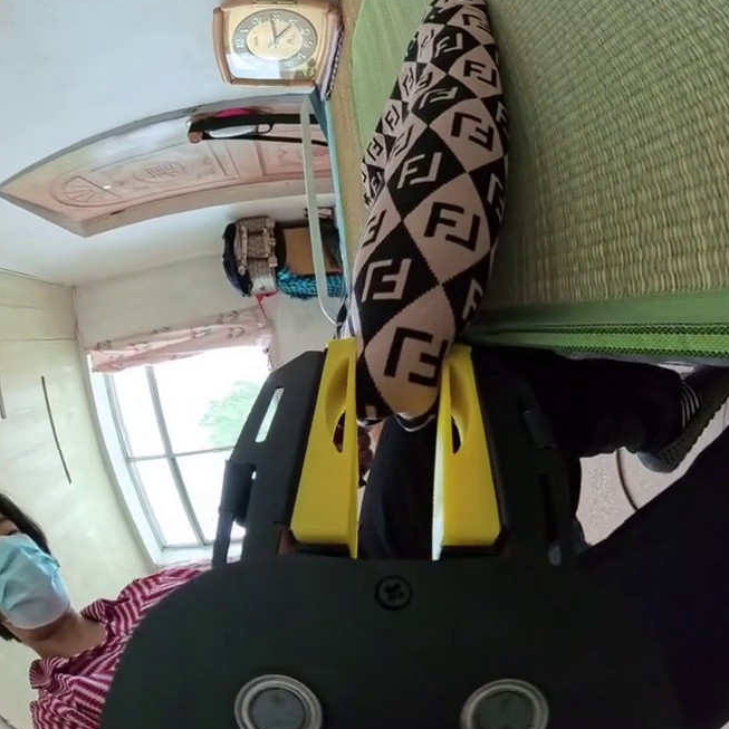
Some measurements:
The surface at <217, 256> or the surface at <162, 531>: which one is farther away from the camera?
The surface at <162, 531>.
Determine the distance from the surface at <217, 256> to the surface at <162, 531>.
365 cm.
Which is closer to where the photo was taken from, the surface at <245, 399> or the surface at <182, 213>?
The surface at <182, 213>.
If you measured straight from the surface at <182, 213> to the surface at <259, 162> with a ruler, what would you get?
75 cm.
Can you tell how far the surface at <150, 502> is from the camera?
338 cm.
